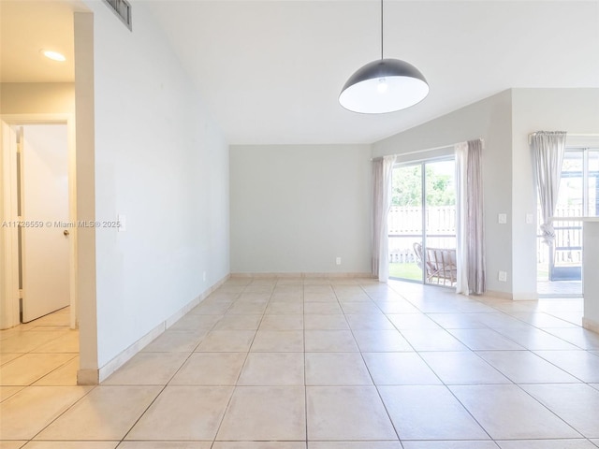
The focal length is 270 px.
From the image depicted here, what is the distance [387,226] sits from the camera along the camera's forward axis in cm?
500

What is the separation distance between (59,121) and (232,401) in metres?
3.29

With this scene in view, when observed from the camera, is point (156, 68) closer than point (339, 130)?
Yes

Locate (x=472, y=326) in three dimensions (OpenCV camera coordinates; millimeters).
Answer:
(1822, 1081, 2801)

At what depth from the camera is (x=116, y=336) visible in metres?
2.01

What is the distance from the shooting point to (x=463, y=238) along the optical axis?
4.04m

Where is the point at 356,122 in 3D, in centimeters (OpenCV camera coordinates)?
(95, -172, 445)

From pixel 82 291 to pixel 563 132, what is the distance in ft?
18.5

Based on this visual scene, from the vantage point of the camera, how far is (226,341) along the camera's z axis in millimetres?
2475

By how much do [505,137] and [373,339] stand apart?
3.36m

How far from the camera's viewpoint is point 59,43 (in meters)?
2.25

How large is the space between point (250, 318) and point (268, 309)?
38cm

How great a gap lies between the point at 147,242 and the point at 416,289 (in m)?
3.99

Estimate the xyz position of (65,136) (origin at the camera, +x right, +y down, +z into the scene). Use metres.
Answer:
(-3.00, -1.13, 3.40)

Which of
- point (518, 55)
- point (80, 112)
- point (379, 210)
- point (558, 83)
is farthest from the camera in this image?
point (379, 210)

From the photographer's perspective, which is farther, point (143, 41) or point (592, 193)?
point (592, 193)

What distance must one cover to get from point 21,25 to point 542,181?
18.7ft

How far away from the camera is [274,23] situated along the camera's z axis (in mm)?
2541

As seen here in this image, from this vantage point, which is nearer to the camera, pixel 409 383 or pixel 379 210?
pixel 409 383

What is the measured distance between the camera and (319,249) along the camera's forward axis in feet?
17.9

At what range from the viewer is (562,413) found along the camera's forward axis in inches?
59.4

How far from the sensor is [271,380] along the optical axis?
6.06 feet

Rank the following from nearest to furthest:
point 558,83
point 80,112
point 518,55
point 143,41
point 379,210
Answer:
1. point 80,112
2. point 143,41
3. point 518,55
4. point 558,83
5. point 379,210
